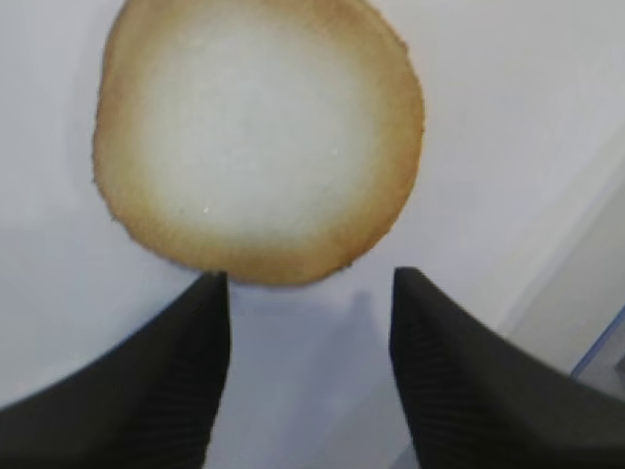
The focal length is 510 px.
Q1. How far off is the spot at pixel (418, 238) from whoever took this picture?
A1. Approx. 0.176 m.

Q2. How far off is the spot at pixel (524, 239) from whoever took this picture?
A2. Approx. 0.178 m.

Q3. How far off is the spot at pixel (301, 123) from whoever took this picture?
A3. Approx. 0.144 m.

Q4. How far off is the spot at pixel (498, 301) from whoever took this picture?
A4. Approx. 0.184 m.

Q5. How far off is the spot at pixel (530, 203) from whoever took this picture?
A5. Approx. 0.174 m.

